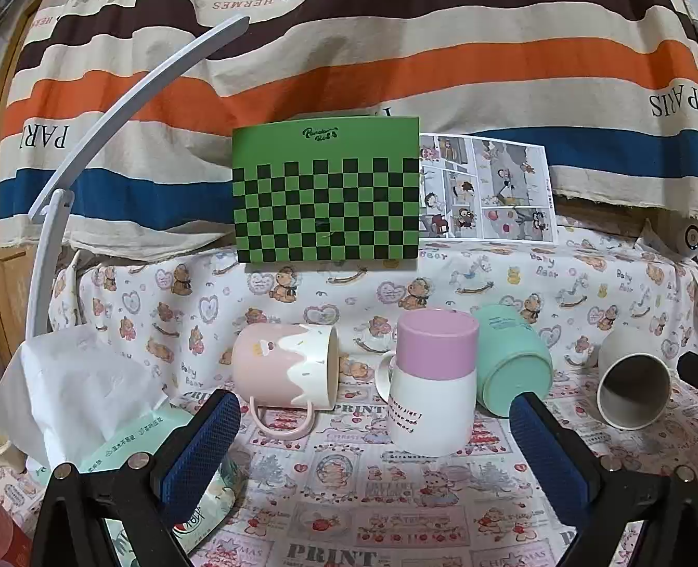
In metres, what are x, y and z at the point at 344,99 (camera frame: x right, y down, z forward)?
(-0.010, -0.238, 0.366)

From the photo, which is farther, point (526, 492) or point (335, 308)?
point (335, 308)

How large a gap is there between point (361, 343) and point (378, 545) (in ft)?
0.713

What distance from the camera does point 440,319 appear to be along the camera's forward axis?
240 millimetres

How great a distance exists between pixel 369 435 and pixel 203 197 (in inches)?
12.75

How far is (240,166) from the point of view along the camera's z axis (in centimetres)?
27.7

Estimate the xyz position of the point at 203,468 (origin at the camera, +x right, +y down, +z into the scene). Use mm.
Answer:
(-44, 54, 77)

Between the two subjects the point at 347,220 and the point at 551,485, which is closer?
the point at 551,485

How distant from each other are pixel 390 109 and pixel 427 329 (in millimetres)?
337

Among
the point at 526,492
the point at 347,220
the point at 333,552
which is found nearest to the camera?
the point at 333,552

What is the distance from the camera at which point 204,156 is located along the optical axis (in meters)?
0.345

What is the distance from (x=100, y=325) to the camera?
1.136 ft

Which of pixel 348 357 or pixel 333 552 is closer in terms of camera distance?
pixel 333 552

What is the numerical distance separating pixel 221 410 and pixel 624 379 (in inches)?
16.22

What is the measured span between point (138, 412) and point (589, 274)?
0.454 meters

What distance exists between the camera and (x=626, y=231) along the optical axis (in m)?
0.400

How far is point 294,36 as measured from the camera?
0.283 metres

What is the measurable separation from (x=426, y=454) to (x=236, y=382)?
18.1 cm

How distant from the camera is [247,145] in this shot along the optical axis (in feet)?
0.889

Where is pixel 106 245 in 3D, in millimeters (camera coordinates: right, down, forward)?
(-303, -52, 313)

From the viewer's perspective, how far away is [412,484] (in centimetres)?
20.0

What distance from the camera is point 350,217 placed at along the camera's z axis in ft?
0.941

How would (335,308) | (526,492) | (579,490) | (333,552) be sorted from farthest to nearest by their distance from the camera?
(335,308)
(526,492)
(333,552)
(579,490)
